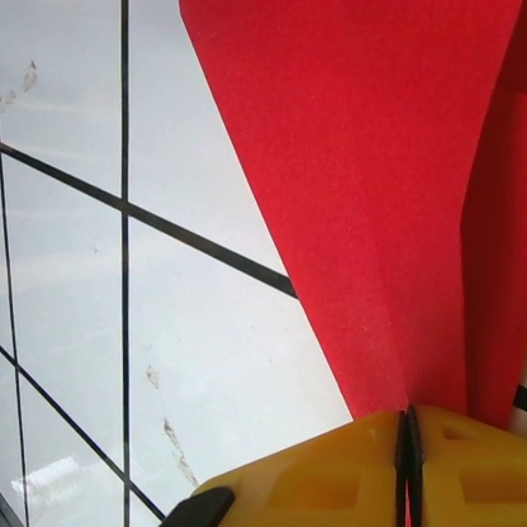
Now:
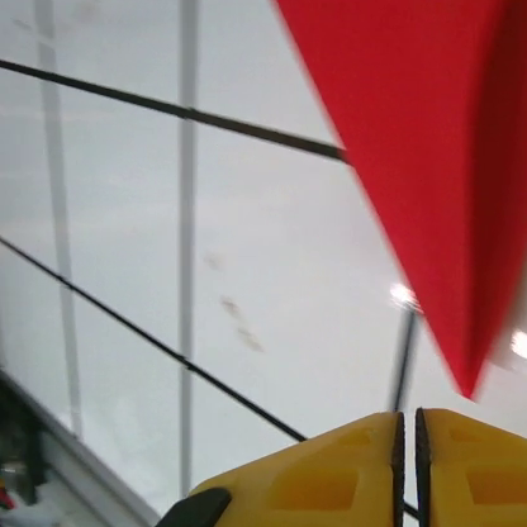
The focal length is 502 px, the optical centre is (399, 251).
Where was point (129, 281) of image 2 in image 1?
[68, 375]
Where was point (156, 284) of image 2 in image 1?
[92, 384]
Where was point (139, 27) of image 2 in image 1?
[71, 101]
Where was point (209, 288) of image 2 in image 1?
[141, 400]
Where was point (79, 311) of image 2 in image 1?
[25, 394]
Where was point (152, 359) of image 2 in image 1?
[90, 463]
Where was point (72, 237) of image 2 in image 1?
[18, 316]
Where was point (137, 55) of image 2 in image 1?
[69, 131]
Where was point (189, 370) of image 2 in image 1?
[124, 486]
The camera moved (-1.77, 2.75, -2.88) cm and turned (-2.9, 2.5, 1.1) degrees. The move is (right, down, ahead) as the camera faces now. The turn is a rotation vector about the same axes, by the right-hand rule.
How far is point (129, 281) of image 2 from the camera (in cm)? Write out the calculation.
Match in image 1: (68, 375)
Lens distortion: small
Without the rotation = (68, 375) rotated by (2.9, -2.5, -1.1) degrees = (42, 358)
Shift in x = 42 - 129 = -87 px
Pixels from centre = 42 - 399 = -357 px
Depth = (focal length * move right - pixels from centre * move ahead) / shift = (502 * (-1.77) - (-357) * (-2.88)) / (-87) = (-888.54 - 1028.16) / (-87) = -1916.7 / (-87) = 22.0 cm
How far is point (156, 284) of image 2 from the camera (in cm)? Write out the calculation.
Match in image 1: (92, 384)
Lens distortion: small
Without the rotation = (92, 384) rotated by (2.9, -2.5, -1.1) degrees = (68, 367)
Shift in x = 68 - 156 = -88 px
Pixels from centre = 68 - 399 = -331 px
Depth = (focal length * move right - pixels from centre * move ahead) / shift = (502 * (-1.77) - (-331) * (-2.88)) / (-88) = (-888.54 - 953.28) / (-88) = -1841.82 / (-88) = 20.9 cm
